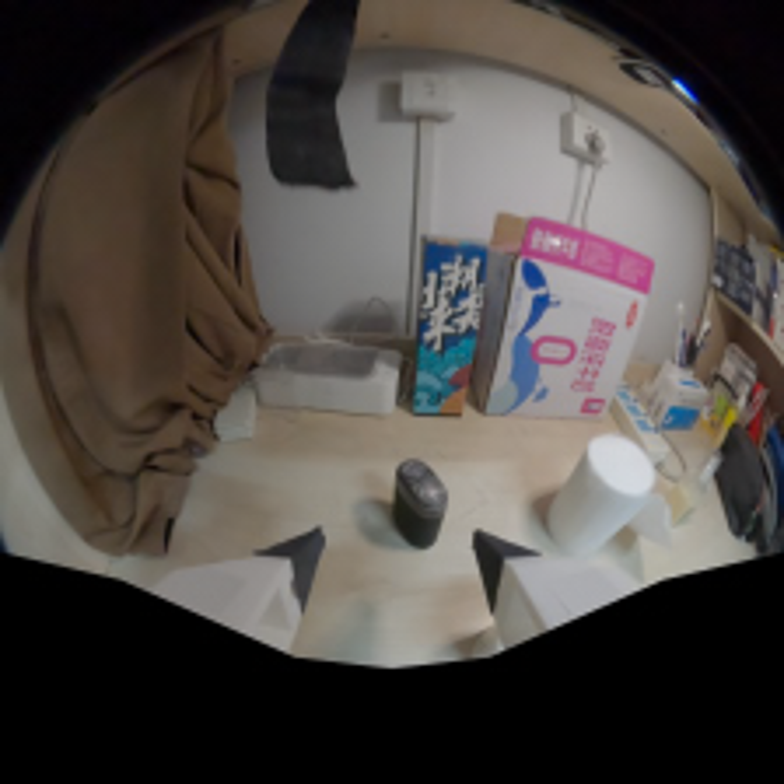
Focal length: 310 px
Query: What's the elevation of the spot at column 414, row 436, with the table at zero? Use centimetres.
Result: Its height is 0.0 cm.
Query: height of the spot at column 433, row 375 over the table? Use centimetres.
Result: Its height is 7.0 cm.
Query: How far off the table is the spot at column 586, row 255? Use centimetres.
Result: It's 24.9 cm up.
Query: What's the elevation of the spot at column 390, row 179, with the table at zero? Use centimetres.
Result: Its height is 32.0 cm.
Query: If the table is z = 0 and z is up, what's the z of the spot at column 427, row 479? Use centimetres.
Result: Its height is 8.0 cm.
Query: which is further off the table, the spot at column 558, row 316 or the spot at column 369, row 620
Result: It's the spot at column 558, row 316.
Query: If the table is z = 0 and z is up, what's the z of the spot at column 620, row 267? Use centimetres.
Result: It's 24.8 cm up.
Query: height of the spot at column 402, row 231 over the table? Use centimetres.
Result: Its height is 23.0 cm.
